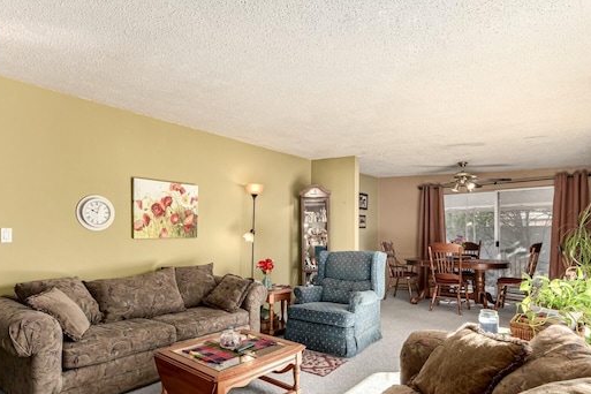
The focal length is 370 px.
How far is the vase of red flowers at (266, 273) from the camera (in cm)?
451.6
